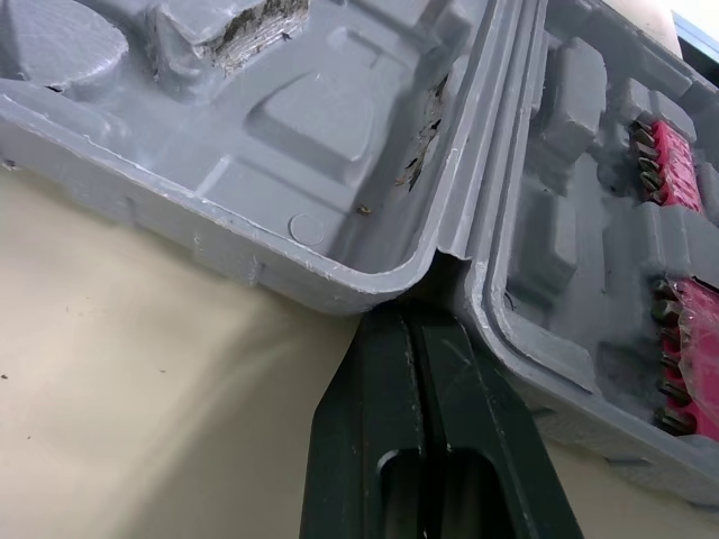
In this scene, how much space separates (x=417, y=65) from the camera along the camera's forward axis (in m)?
0.14

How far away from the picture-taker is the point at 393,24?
146 mm

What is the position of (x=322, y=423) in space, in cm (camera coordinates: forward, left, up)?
(6.2, 0.6, -2.1)

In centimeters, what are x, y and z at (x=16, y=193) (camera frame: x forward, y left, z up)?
(8.3, 6.6, 1.5)

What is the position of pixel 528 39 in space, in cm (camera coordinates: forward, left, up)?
(14.0, -5.0, 7.4)

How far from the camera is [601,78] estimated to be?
0.17 meters

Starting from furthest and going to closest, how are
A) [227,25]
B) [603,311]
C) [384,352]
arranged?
[603,311]
[227,25]
[384,352]

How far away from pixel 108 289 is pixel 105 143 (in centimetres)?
2.7

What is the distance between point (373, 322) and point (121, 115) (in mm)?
65

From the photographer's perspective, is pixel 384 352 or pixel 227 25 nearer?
pixel 384 352

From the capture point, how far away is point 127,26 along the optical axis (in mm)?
97

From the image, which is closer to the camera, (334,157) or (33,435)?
(33,435)

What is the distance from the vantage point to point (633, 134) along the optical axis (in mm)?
178

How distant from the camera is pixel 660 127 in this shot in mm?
174

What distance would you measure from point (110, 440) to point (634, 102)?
0.20 metres

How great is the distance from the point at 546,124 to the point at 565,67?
3.2cm

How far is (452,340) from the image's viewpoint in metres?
0.07

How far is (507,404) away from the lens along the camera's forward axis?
0.206 ft

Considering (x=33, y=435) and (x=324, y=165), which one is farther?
(x=324, y=165)

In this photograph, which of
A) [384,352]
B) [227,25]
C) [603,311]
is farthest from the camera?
[603,311]

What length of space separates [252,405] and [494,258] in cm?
5.3

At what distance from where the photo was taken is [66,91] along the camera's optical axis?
0.245 ft

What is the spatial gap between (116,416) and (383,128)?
9.2cm
